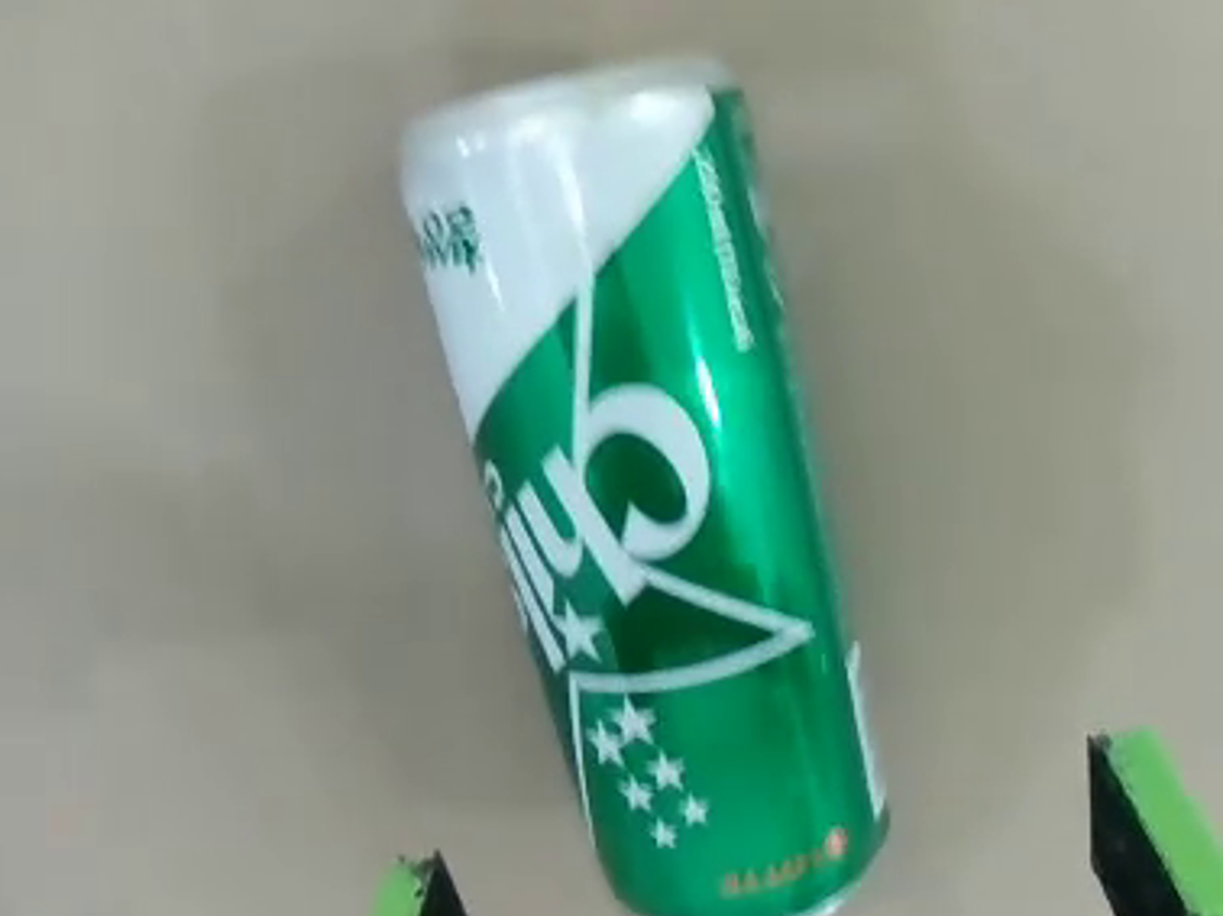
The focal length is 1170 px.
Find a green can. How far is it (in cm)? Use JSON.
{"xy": [648, 619], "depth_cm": 16.3}
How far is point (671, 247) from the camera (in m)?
0.150
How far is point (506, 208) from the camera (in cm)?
14.8
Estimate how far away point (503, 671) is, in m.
0.207
